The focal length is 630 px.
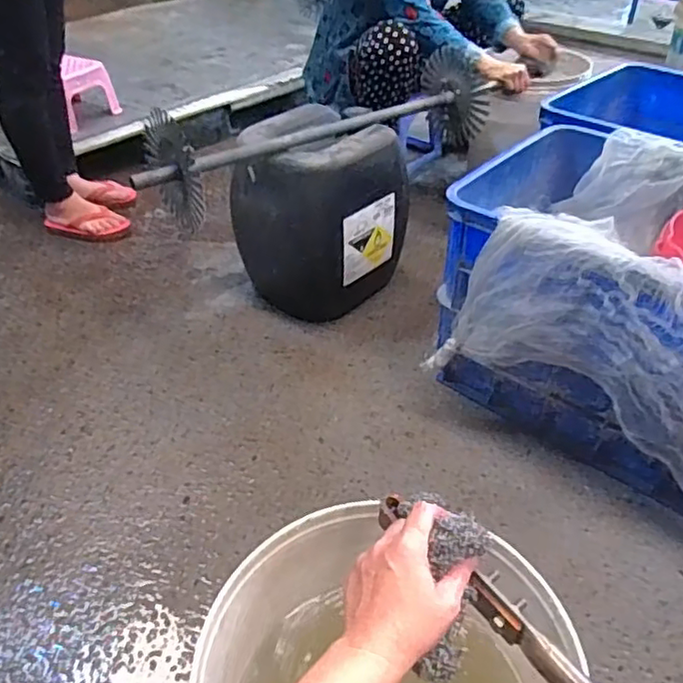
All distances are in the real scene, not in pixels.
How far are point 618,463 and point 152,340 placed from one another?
973mm

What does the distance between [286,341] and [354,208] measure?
12.84 inches

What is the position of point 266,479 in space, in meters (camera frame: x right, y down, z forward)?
(-0.129, 0.237, 1.080)

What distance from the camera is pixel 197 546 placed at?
987 mm

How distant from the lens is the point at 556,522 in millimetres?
994

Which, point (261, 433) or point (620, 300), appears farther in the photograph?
point (261, 433)

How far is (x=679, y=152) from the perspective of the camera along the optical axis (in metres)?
1.12

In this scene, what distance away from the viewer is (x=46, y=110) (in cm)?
168.8

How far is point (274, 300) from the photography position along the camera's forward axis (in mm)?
1451

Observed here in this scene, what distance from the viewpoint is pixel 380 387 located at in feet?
4.10

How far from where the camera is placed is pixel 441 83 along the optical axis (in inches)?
57.30

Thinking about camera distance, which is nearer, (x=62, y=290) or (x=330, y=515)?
(x=330, y=515)

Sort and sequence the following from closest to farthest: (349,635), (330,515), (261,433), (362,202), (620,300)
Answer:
(349,635) → (330,515) → (620,300) → (261,433) → (362,202)

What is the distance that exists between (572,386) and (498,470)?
0.619ft

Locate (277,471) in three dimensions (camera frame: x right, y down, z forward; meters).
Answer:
(-0.111, 0.225, 1.090)

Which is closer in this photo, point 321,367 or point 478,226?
point 478,226

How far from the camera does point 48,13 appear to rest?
156.4 cm

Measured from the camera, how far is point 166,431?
45.96 inches

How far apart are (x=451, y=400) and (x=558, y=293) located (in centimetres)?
35.4

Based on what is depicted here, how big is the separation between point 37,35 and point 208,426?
110.4 cm

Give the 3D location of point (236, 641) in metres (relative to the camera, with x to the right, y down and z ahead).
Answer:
(-0.096, 0.273, 0.573)

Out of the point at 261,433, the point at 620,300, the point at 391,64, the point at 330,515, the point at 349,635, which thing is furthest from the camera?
the point at 391,64

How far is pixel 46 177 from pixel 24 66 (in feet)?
0.98
